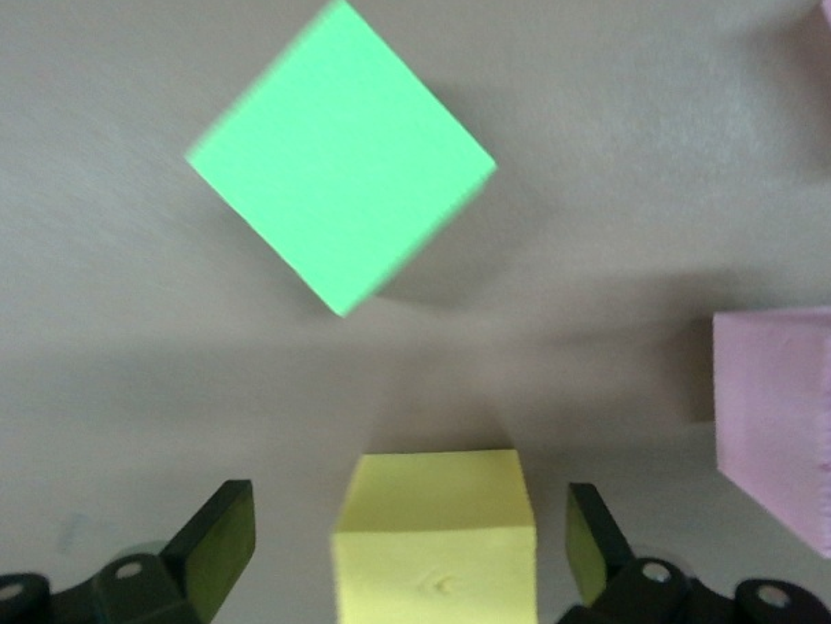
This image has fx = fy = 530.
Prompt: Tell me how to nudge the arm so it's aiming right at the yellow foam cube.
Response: 8 millimeters to the right, 4 millimeters down

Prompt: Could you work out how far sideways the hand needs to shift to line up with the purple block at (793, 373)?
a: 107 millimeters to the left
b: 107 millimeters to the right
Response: b: 107 millimeters to the right

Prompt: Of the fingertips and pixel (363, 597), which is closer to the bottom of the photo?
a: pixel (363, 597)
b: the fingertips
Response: a: pixel (363, 597)

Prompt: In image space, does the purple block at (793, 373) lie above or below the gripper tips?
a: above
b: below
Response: a: above

